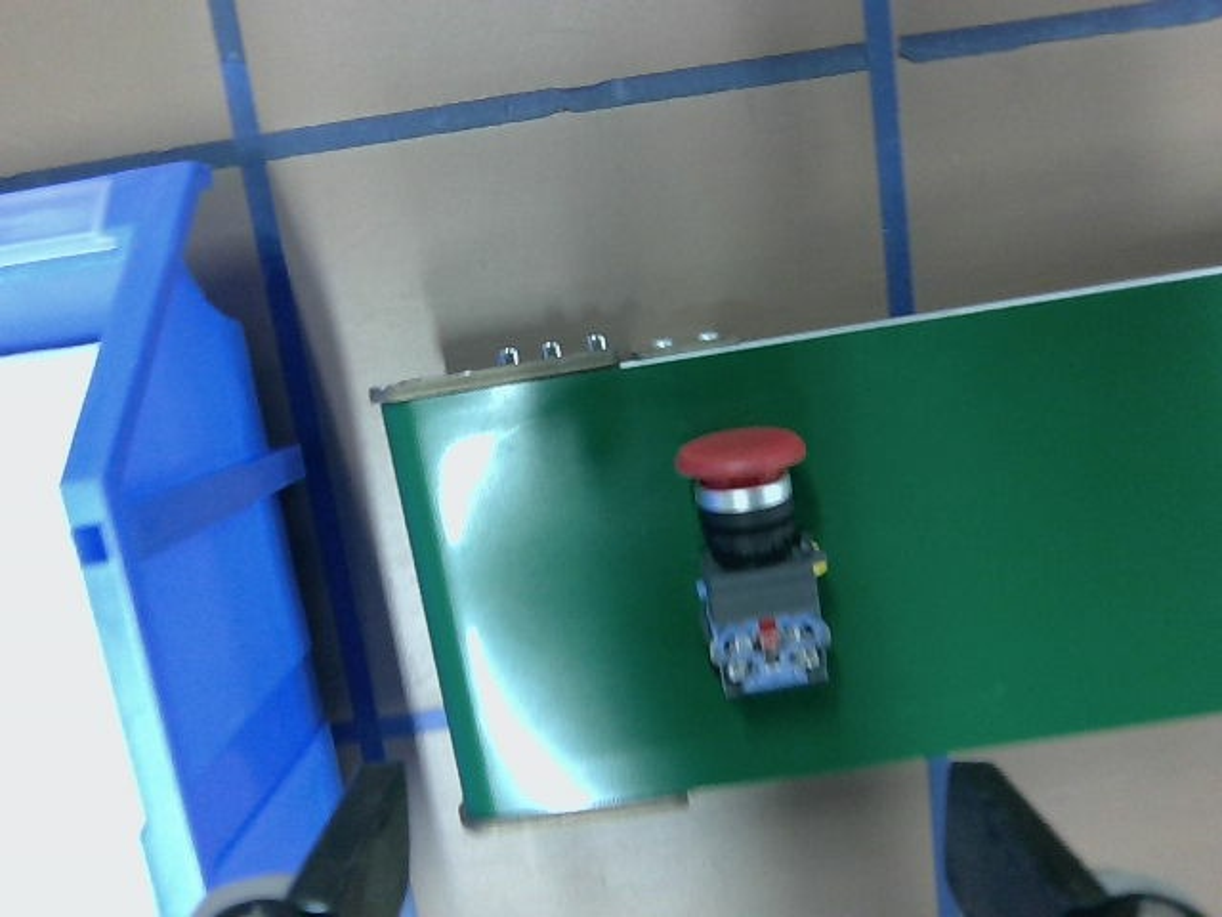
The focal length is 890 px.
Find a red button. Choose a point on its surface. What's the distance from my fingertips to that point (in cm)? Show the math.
Where the fingertips would meet: pixel (684, 779), depth ≈ 16.0 cm
Red button: pixel (749, 457), depth ≈ 27.5 cm
Ahead = object depth − fingertip depth = 27.5 − 16.0 = 11.5 cm
Right of the fingertips ≈ 2.9 cm
Down from the fingertips ≈ -5.9 cm
Straight-line distance = √(ahead² + right² + down²) = √(11.5² + 2.9² + (-5.9)²) = 13.2 cm
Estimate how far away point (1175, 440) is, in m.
0.287
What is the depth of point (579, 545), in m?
0.293
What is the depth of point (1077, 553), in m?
0.294
